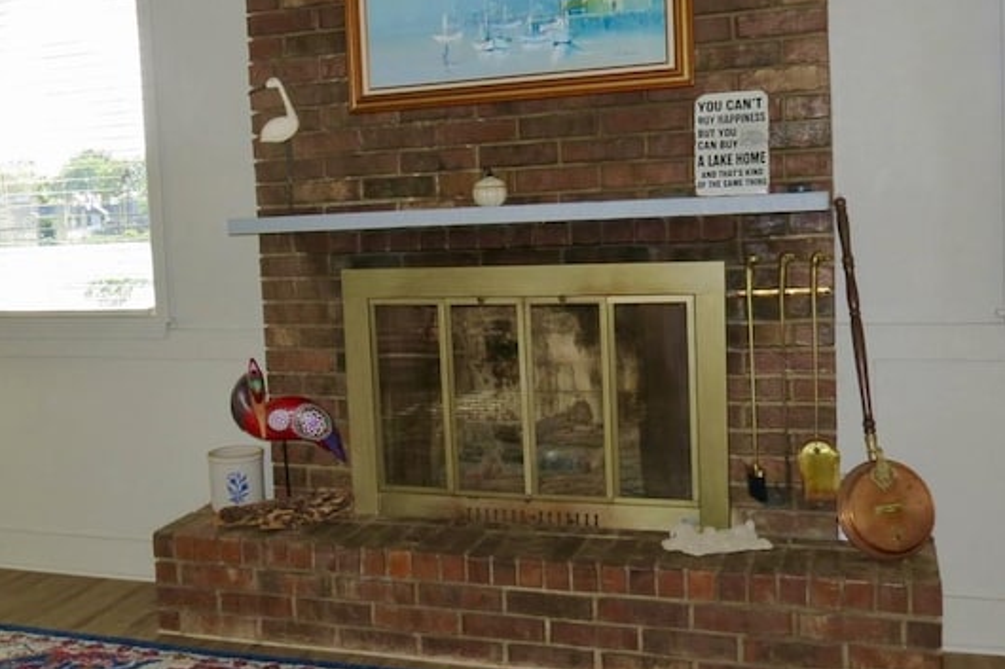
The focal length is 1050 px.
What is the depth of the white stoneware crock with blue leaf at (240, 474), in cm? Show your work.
Opposite edges: (236, 444), (236, 507)
Actual size ≈ 18.5 cm
Size in pixels = 507 − 444 = 63 px
Depth = focal length × actual size / size in pixels = 1050 × 18.5 / 63 = 308.3 cm
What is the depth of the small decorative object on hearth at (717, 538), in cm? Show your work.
Opposite edges: (662, 545), (769, 540)
Actual size ≈ 27.1 cm
Size in pixels = √((769 − 662)² + (545 − 540)²) = 107 px
Depth = focal length × actual size / size in pixels = 1050 × 27.1 / 107 = 265.9 cm
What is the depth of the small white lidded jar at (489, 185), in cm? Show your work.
Opposite edges: (488, 167), (488, 207)
Actual size ≈ 10.6 cm
Size in pixels = 207 − 167 = 40 px
Depth = focal length × actual size / size in pixels = 1050 × 10.6 / 40 = 278.2 cm
